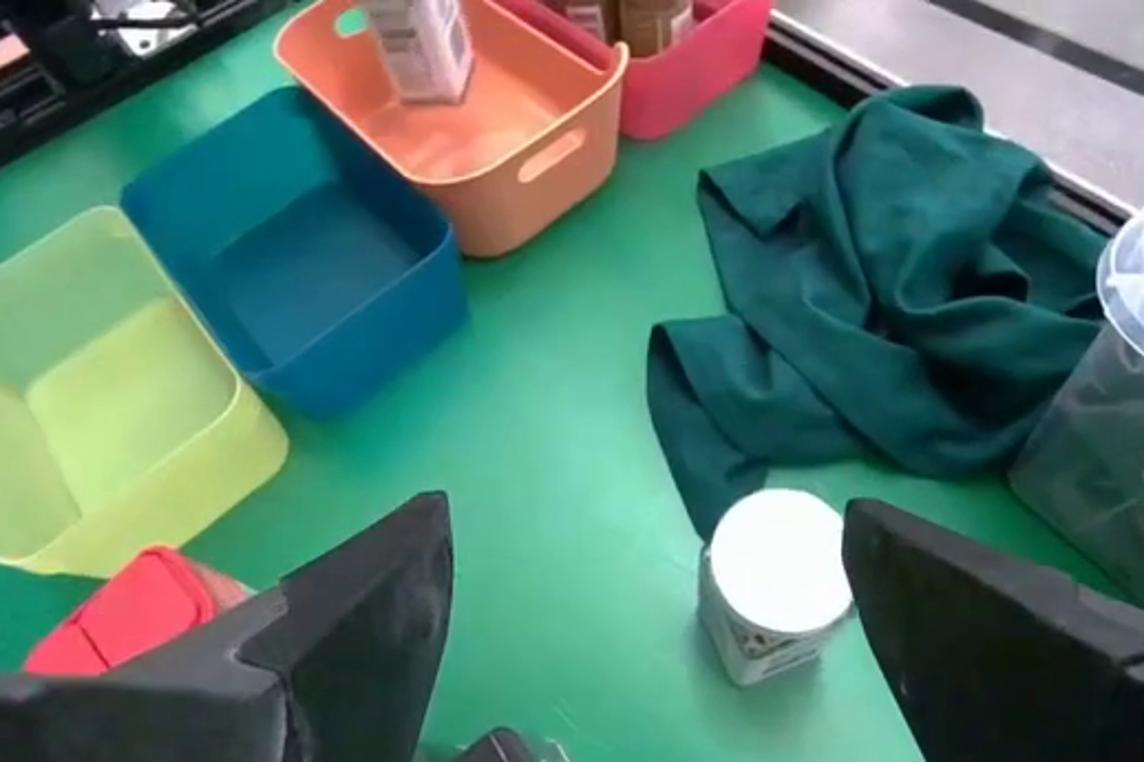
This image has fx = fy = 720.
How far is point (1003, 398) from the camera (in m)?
0.311
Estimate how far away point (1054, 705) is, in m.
0.066
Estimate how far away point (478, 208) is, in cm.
38.5
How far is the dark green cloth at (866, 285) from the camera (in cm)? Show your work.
Physical size ≈ 17.6 cm
Edge pixels: (829, 130), (912, 473)
Size in pixels = √((912 - 829)² + (473 - 130)²) = 353 px
Distance from the camera = focal length · physical size / size in pixels = 720 · 17.6 / 353 = 35.9 cm
